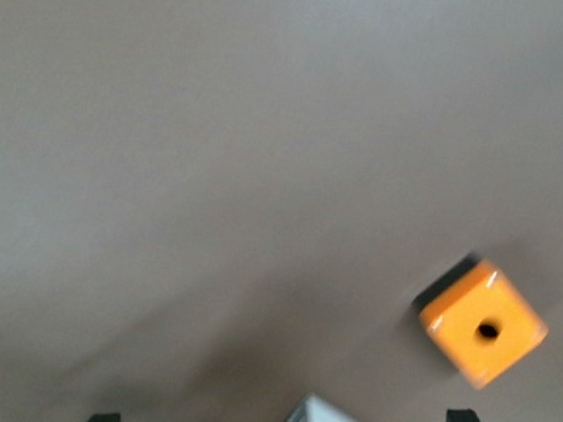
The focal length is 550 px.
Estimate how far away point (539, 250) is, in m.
0.521
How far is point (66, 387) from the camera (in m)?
0.536
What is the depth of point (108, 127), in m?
0.483
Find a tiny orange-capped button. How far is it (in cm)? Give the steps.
Position in the image: (474, 313)
Opposite edges: (442, 275), (514, 363)
Span in the image = sqrt((514 - 442)^2 + (363 - 275)^2) = 114 px
Physical span: about 10.0 cm
Distance = focal length * physical span / span in the image = 550 * 10.0 / 114 = 48.2 cm
